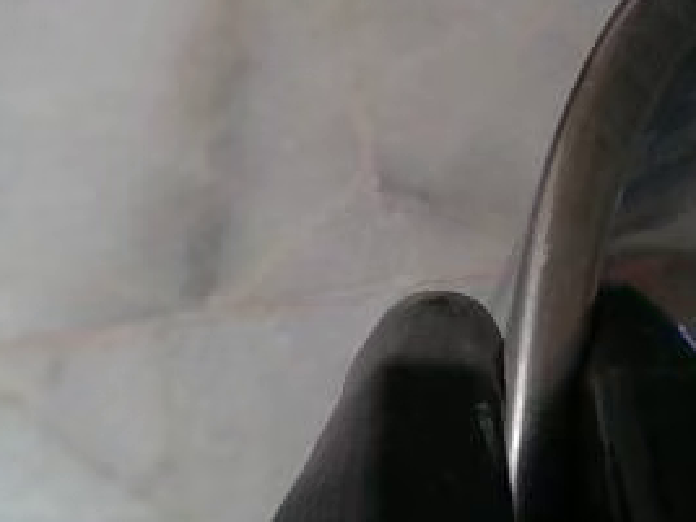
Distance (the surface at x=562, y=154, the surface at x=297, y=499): 1.5 inches
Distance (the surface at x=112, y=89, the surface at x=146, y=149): 1.8 inches
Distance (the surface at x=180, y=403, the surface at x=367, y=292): 5.5 inches
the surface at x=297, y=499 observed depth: 2.7 inches
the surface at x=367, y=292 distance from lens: 27.4 inches
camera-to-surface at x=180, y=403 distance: 26.7 inches
